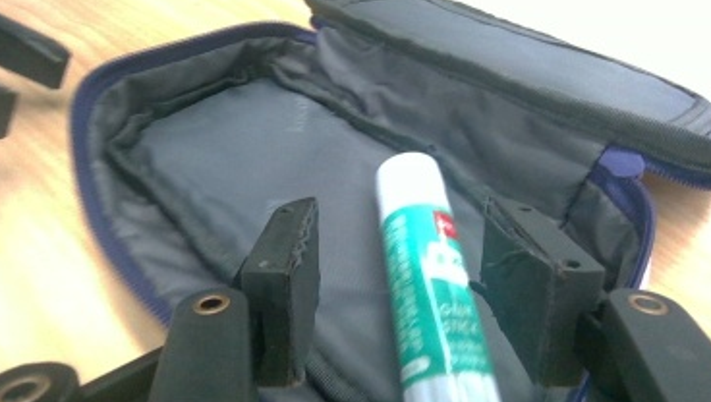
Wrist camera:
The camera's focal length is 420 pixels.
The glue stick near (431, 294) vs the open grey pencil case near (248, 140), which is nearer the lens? The nearer one is the glue stick.
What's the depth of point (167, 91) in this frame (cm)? Point (167, 91) sits about 20.3 centimetres away.
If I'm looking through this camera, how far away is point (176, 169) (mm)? I'd say 185 millimetres.
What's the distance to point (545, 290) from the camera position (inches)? Maybe 2.8 inches.
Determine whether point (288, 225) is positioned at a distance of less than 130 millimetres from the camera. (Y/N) Y
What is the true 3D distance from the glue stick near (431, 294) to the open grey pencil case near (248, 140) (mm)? It comes to 122 millimetres.
